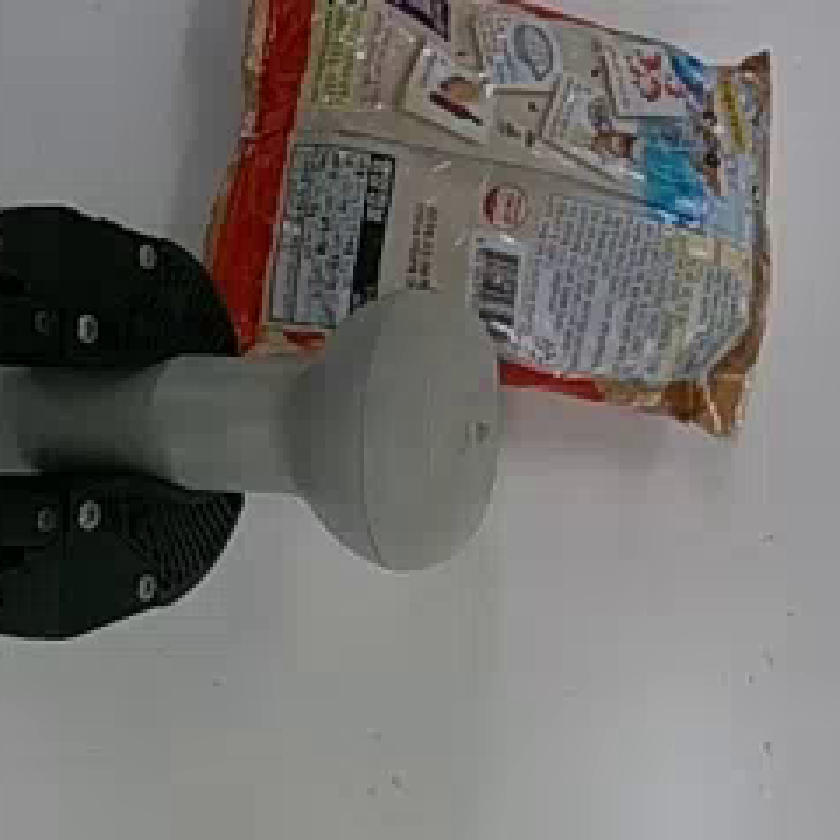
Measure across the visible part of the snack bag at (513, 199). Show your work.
Real span ~ 20.2 cm
Edge pixels: (240, 151), (767, 244)
Span in the image = sqrt((767 - 240)**2 + (244 - 151)**2) = 535 px
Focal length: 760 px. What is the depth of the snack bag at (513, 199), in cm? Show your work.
Distance from the camera = focal length * real span / span in the image = 760 * 20.2 / 535 = 28.7 cm
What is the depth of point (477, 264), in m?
0.262
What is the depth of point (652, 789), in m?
0.303
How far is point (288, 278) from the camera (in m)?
0.250
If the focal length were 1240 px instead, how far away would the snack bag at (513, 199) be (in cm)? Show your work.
Distance from the camera = focal length * real span / span in the image = 1240 * 20.2 / 535 = 46.8 cm
